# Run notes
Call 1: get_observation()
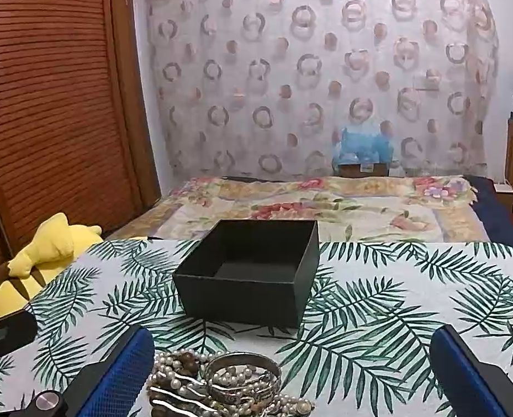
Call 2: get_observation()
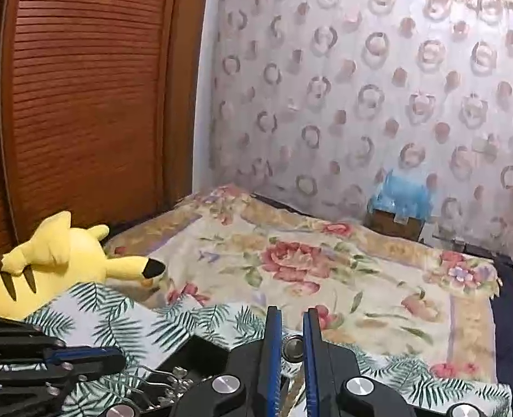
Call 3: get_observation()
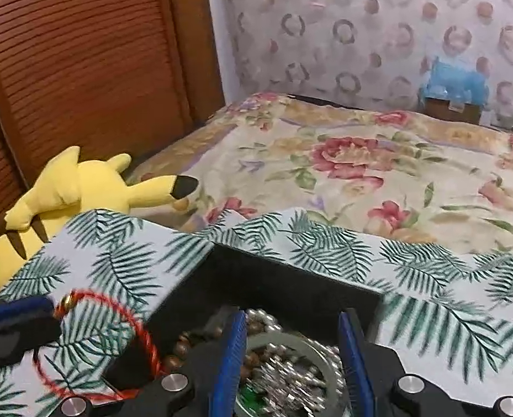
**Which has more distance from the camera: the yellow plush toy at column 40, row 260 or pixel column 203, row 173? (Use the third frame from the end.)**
pixel column 203, row 173

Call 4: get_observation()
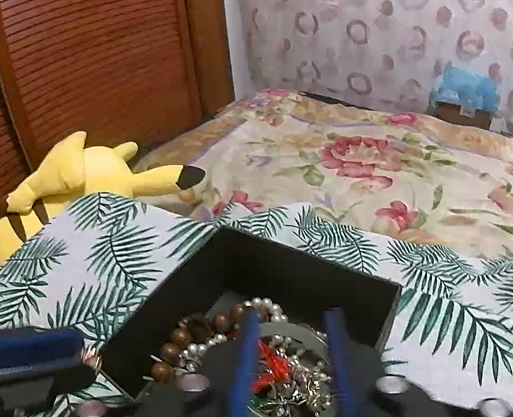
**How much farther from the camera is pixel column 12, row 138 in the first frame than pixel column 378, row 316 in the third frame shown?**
2.2 feet

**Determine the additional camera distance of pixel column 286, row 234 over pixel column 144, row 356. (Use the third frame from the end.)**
3.2 feet

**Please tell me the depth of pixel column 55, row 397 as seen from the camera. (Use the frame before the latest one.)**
0.7 feet

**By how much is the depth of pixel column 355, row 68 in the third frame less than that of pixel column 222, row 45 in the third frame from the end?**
1.2 feet

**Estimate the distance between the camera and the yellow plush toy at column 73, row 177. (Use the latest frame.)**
2.0 feet

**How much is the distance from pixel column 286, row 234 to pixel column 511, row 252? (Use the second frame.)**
4.8 feet

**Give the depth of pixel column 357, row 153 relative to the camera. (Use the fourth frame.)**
3.3 feet

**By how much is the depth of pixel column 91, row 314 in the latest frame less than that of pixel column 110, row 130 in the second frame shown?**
2.9 feet

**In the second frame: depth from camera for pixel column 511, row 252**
5.4 feet

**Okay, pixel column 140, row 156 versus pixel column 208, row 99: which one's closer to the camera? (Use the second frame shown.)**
pixel column 140, row 156

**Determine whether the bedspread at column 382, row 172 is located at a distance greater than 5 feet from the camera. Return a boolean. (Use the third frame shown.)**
false

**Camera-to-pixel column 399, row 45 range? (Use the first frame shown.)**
5.8 feet

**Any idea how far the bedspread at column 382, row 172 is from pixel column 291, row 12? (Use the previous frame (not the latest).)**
4.6 feet

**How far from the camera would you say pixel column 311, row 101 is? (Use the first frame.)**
6.8 feet

